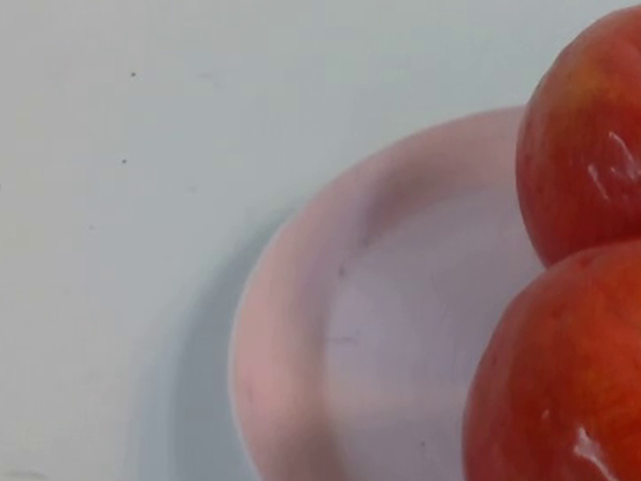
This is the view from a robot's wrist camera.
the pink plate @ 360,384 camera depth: 10.8 in
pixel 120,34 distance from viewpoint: 16.6 in
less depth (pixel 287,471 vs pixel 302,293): Pixel 287,471
